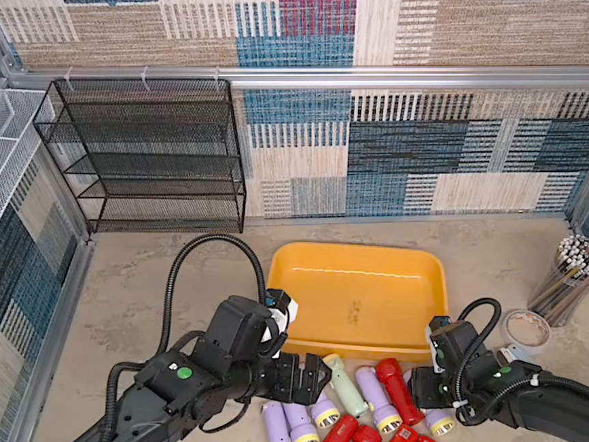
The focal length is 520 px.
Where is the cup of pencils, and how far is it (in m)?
(579, 258), 0.902 m
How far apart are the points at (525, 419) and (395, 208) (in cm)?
71.2
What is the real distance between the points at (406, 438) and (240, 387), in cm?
36.8
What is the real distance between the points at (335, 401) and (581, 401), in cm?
45.1
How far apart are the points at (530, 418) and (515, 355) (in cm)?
36.7
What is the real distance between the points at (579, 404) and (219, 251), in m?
0.822
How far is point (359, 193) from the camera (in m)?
1.219
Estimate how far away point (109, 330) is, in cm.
104.8
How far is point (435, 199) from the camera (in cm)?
123.3
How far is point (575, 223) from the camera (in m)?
1.252
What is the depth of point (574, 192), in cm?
121.6
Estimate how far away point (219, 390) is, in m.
0.560
